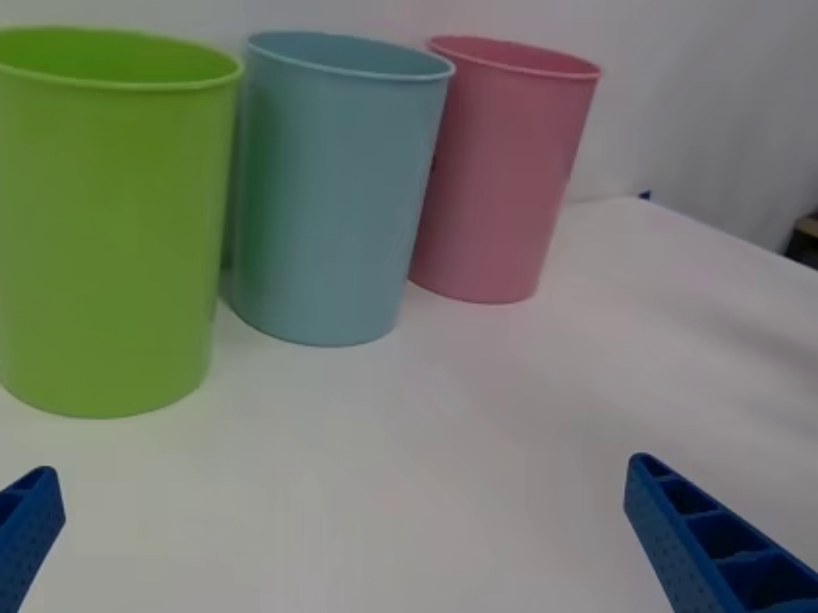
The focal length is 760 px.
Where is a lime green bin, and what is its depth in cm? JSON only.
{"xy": [103, 194], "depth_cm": 41.6}
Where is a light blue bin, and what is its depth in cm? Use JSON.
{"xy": [333, 163], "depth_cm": 52.3}
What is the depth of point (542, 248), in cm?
69.3
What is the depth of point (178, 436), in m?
0.47
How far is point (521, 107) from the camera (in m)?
0.61
